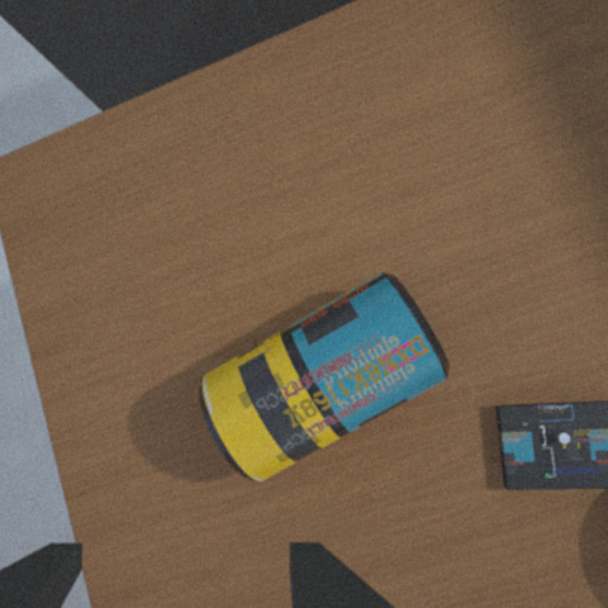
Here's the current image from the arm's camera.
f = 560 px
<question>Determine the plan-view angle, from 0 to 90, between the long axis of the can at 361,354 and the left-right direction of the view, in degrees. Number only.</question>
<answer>30</answer>
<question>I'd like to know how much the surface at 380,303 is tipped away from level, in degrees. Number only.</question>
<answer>29</answer>
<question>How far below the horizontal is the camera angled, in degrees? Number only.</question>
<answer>79</answer>
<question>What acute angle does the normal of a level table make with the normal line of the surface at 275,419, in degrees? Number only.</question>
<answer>16</answer>
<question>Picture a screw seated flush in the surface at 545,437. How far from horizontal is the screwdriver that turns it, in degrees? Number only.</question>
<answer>90</answer>
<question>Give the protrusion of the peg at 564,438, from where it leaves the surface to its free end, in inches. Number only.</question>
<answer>0.3</answer>
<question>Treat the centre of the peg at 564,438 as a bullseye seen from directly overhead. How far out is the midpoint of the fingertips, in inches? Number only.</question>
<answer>5.6</answer>
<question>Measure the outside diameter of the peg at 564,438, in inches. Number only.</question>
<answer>0.2</answer>
